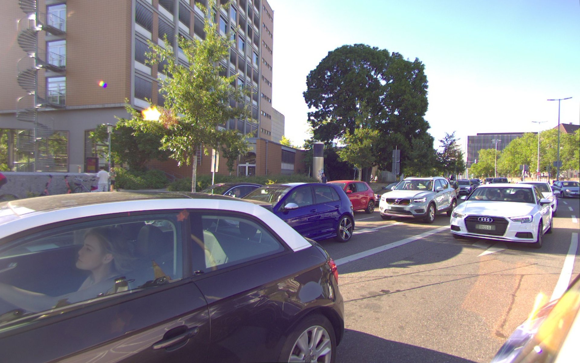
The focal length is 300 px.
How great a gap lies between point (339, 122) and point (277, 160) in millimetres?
9774

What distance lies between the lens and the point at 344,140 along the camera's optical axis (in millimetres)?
18996

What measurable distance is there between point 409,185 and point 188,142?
9.03 meters

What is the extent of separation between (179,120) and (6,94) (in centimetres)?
3634

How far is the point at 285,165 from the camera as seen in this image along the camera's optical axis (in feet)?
127

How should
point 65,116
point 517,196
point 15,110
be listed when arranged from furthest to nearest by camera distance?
point 65,116
point 15,110
point 517,196

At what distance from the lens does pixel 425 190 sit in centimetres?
1069

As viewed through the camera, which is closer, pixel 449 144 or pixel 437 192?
pixel 437 192

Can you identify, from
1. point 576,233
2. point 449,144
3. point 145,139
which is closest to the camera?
point 576,233

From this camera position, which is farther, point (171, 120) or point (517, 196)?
point (171, 120)

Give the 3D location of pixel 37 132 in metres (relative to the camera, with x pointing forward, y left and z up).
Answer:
(29.34, 24.28, 4.33)

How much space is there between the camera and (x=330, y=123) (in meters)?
45.2

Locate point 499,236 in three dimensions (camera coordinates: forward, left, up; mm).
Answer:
(6587, -4687, -1231)

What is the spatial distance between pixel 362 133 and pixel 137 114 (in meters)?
12.9

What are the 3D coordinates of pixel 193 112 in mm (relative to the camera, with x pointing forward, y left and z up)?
(9955, 3070, 2093)

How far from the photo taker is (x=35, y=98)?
29168mm

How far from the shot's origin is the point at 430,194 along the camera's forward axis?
10495 millimetres

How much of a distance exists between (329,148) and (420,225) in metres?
44.5

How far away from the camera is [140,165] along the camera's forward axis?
32717 millimetres

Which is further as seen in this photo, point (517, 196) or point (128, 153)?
point (128, 153)

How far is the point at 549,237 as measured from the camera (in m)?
7.49

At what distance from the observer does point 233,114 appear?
36.7 ft

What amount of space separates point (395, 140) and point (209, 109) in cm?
2891
